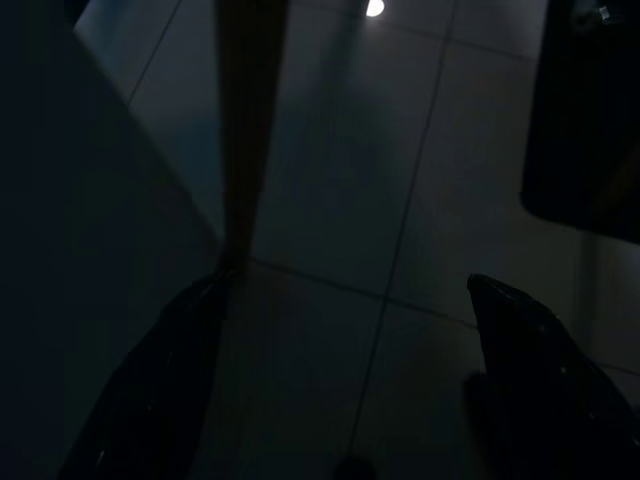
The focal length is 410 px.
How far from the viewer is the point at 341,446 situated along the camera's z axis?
0.64 m

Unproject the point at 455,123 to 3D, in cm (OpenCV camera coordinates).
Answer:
(27.2, -24.0, 84.0)

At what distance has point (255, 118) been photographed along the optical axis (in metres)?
0.35

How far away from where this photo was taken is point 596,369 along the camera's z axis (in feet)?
0.24

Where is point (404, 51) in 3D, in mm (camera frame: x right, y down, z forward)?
(175, -409, 883)

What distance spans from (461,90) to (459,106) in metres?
0.04

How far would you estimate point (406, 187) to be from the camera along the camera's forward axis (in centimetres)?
79.7

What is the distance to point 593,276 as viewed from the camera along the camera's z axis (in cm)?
77.5

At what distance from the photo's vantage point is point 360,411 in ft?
2.15

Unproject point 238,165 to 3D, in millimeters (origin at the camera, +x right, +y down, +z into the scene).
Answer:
(-85, -74, 408)

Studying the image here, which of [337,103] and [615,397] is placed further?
[337,103]

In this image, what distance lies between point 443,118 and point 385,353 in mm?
490

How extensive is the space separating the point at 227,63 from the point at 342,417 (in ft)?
1.81

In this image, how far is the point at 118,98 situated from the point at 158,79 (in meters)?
0.62

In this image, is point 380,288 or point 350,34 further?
point 350,34

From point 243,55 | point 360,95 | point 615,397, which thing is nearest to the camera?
point 615,397

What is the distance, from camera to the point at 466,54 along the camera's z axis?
88.6cm

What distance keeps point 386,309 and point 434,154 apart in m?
0.33

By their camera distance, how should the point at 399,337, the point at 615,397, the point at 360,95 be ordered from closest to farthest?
the point at 615,397
the point at 399,337
the point at 360,95

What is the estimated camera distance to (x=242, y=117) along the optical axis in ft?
1.13

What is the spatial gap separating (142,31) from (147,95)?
0.16 m

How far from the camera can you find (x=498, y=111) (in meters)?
0.85

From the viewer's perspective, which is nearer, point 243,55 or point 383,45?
point 243,55
